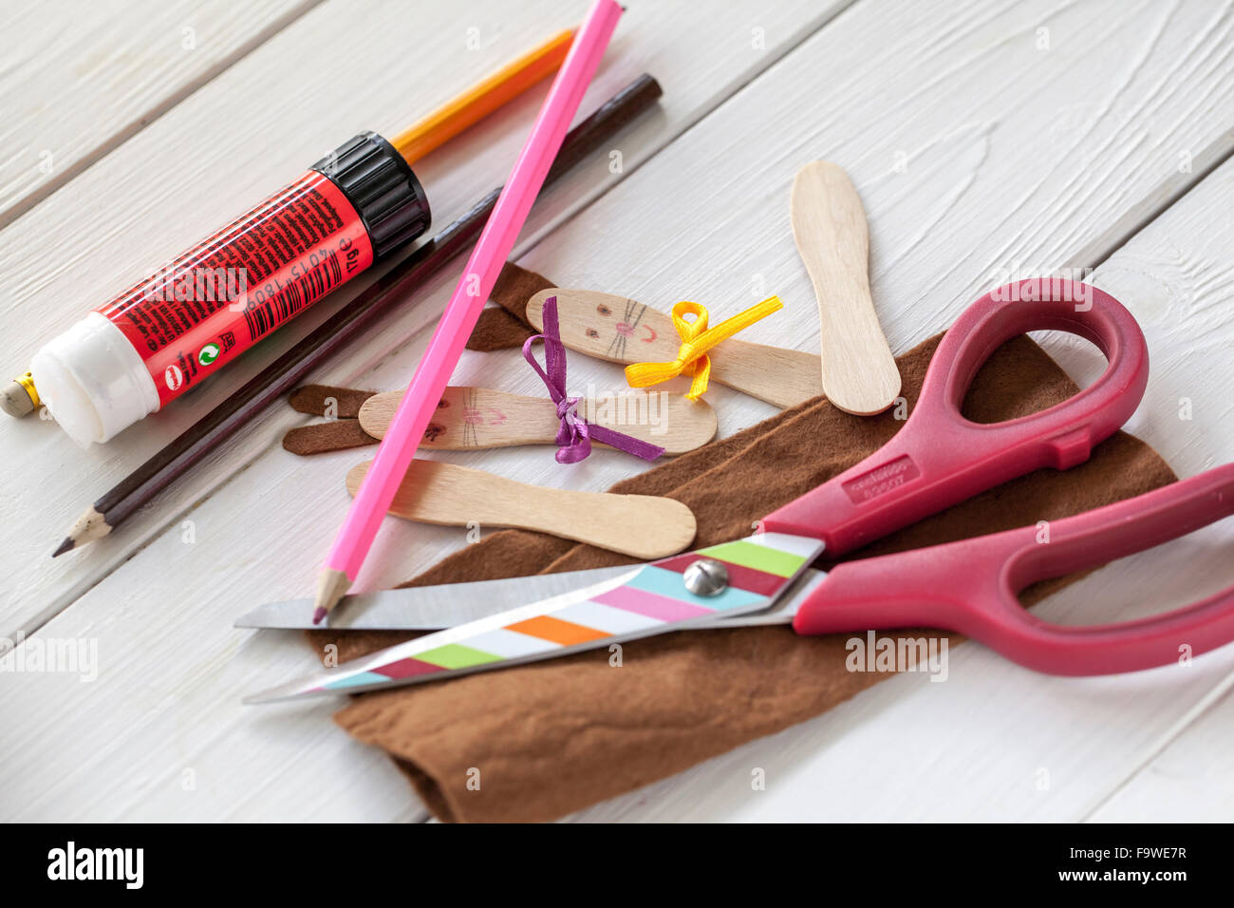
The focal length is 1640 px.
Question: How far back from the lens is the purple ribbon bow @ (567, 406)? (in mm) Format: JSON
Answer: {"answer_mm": 351}

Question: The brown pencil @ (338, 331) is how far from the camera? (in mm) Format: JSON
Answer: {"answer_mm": 364}

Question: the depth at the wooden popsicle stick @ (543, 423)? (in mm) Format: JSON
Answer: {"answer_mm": 353}

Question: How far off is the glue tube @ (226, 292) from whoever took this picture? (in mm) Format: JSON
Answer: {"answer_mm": 351}

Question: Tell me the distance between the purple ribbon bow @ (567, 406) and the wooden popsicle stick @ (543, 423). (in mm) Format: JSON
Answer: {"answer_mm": 7}

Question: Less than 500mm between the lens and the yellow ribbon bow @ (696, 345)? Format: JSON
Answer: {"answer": true}

